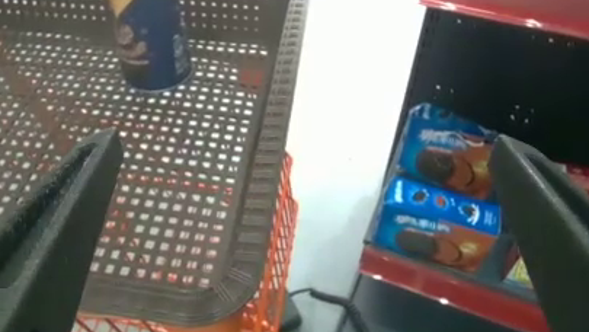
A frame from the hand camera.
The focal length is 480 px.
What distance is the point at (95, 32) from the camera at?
479 millimetres
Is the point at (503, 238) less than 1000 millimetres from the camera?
yes
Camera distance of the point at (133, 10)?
348 millimetres
